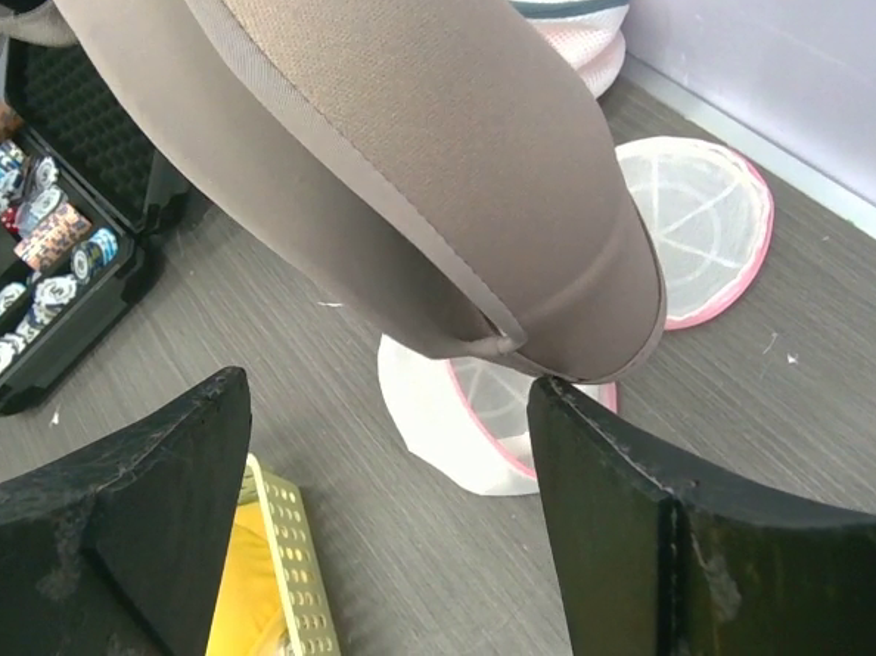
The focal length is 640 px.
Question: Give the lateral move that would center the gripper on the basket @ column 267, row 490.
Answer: left: 8.8 cm

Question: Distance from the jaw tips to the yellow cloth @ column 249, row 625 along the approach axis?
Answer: approximately 3.0 cm

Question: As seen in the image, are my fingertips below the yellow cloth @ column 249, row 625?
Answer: no

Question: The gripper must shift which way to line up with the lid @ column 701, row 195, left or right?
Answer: right

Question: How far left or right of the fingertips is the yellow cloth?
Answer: left: 9.9 cm

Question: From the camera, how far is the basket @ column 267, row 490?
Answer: approximately 43.7 cm

